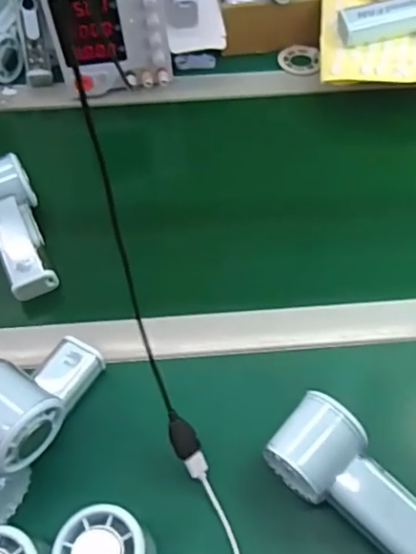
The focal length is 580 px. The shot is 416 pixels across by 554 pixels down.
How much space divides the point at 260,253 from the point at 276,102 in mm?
239

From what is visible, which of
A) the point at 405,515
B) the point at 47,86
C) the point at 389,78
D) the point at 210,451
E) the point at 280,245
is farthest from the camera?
the point at 280,245

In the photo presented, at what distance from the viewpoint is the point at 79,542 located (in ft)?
1.219

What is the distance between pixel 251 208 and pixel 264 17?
286mm

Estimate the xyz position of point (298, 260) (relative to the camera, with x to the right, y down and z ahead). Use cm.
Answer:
(14.7, -2.7, 92.5)

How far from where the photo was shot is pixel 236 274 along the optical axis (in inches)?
36.45

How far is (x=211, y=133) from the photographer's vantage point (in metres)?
0.812

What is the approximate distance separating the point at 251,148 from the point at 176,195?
13.0 centimetres

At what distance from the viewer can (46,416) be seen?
40.2 centimetres

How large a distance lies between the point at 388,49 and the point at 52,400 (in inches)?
20.56

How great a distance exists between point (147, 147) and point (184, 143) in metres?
0.053

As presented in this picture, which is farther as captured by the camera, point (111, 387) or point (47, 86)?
point (47, 86)

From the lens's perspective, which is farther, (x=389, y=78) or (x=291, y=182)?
(x=291, y=182)

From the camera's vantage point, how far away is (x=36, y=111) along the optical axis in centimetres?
74.0

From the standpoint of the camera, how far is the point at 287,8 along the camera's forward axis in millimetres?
693

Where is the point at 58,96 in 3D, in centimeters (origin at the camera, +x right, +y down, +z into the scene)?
(-18.5, -22.4, 71.9)

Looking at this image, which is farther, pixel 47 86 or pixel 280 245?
pixel 280 245

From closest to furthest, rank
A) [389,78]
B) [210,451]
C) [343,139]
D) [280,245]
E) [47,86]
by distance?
1. [210,451]
2. [389,78]
3. [47,86]
4. [343,139]
5. [280,245]

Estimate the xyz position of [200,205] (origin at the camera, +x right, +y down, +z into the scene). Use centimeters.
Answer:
(-1.0, -10.9, 87.0)

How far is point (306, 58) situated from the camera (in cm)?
73.7

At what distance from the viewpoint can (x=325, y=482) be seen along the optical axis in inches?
15.55

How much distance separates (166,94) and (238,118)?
0.138 metres

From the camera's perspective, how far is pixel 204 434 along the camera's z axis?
45.9 centimetres
